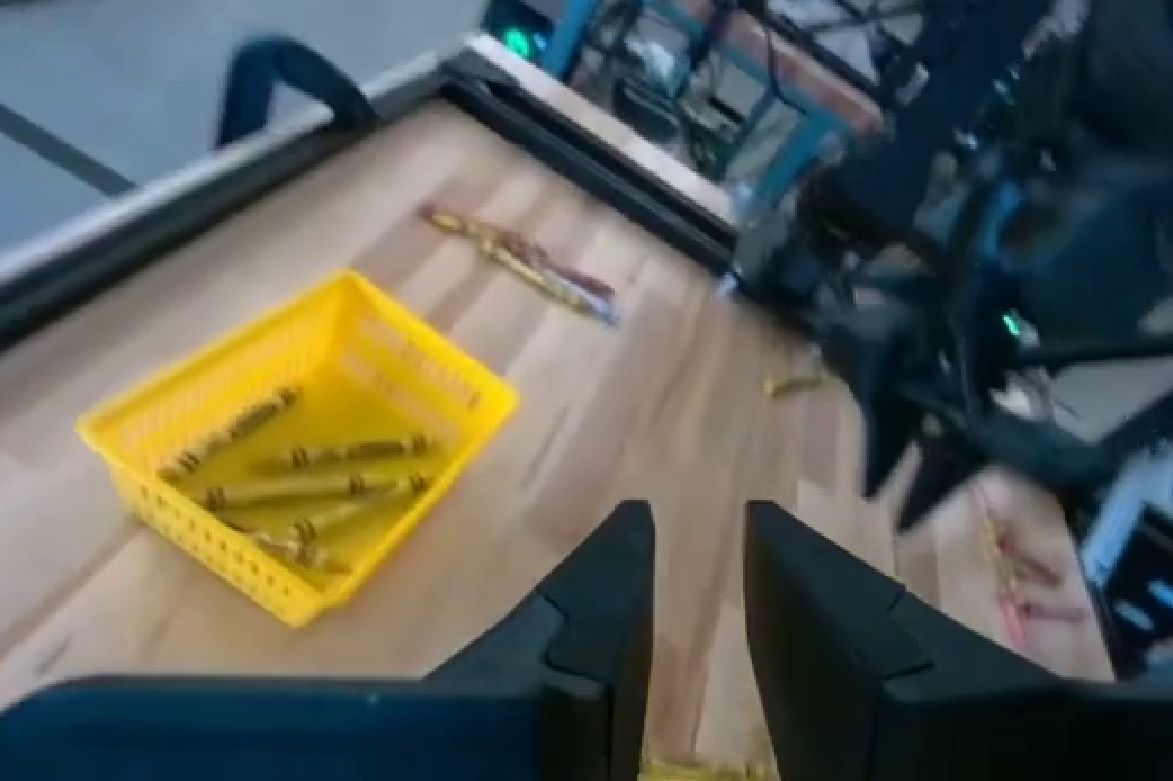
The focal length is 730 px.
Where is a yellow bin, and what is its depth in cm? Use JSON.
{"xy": [386, 381], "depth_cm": 39.0}
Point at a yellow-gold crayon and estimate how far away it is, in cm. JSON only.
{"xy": [255, 417], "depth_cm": 34.4}
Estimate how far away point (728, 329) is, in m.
0.64
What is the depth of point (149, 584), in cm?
28.7
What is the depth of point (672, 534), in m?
0.45
